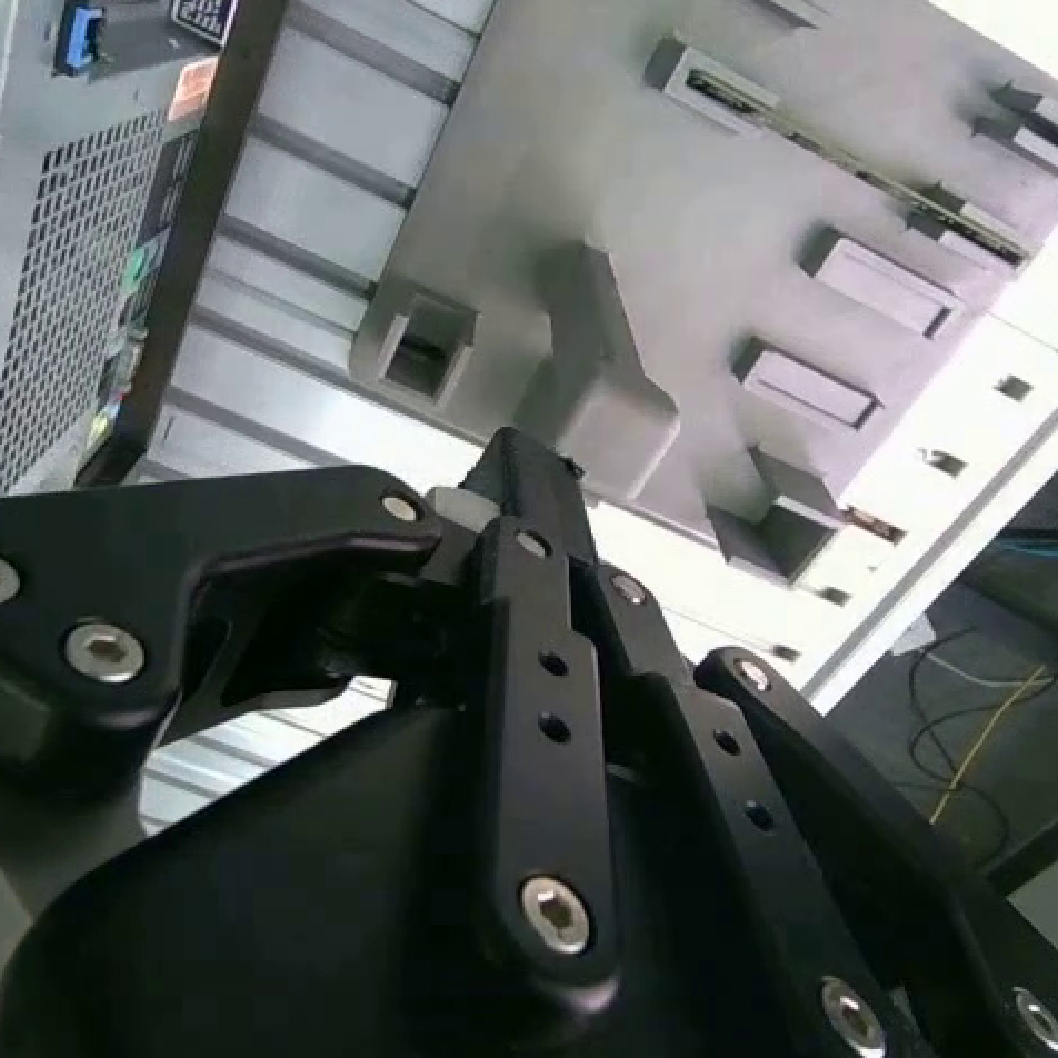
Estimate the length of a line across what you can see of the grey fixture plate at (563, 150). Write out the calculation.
Physical size ~ 21.4 cm
Edges: (453, 110), (964, 336)
Apparent size = sqrt((964 - 453)**2 + (336 - 110)**2) = 559 px
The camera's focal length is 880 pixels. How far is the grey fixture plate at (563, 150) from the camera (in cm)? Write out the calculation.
Distance = focal length * physical size / apparent size = 880 * 21.4 / 559 = 33.7 cm
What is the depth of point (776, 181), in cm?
31.5
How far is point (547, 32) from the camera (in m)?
0.294
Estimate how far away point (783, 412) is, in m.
0.362
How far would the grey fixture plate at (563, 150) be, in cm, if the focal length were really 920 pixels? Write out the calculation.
Distance = focal length * physical size / apparent size = 920 * 21.4 / 559 = 35.2 cm
